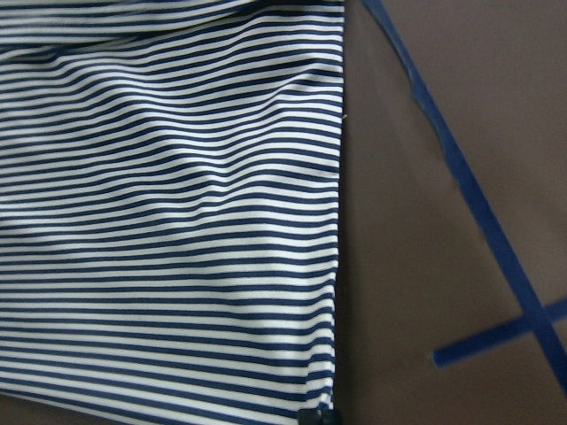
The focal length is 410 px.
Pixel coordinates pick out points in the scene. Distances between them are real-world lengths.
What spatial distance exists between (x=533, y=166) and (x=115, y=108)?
0.252 metres

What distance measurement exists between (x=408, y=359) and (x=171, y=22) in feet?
0.823

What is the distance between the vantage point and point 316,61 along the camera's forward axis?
24.3 cm

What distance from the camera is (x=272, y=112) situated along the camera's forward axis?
0.248 meters

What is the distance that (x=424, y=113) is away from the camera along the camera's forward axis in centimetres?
23.1

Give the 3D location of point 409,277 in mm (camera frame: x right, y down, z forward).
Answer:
(71, 38, 232)

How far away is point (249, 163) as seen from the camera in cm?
24.7

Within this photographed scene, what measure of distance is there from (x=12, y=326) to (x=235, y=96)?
212 mm

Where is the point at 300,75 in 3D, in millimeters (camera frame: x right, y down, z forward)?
(10, -81, 245)

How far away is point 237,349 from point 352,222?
0.321 ft

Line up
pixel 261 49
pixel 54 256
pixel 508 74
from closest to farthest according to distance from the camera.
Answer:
1. pixel 508 74
2. pixel 261 49
3. pixel 54 256

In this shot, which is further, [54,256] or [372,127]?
[54,256]

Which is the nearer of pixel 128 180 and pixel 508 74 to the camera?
pixel 508 74

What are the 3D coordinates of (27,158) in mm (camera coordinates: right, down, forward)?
(-177, -36, 281)

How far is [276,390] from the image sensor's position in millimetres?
221

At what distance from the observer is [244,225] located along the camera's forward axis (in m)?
0.240

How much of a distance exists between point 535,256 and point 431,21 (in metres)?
0.143

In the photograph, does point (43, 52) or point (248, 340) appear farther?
point (43, 52)

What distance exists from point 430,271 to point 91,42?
0.849 ft

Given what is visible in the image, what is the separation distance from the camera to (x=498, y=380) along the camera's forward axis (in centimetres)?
22.4

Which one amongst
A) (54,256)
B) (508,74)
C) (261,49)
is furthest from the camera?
(54,256)

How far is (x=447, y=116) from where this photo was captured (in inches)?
9.02

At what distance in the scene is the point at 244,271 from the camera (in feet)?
0.777
